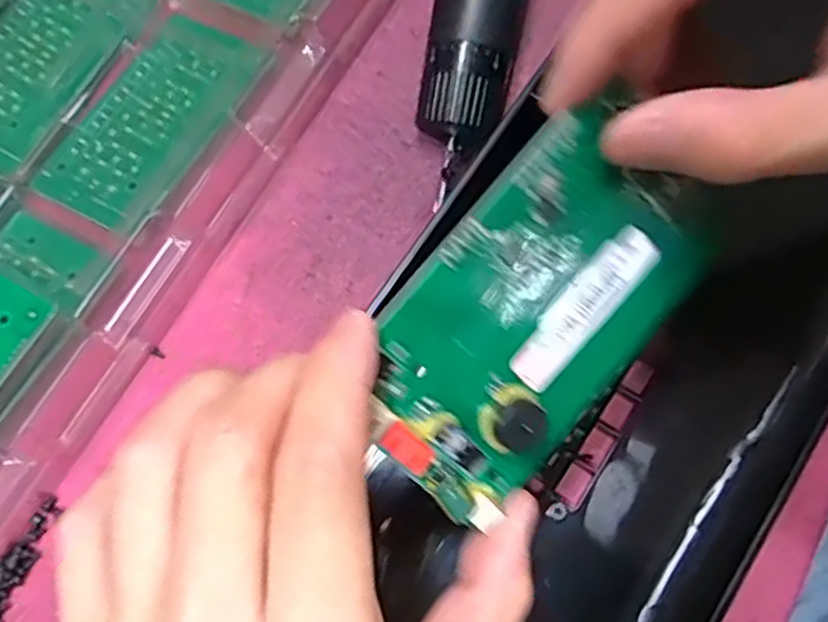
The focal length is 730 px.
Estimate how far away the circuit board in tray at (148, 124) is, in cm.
31.1
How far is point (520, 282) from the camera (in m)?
0.178
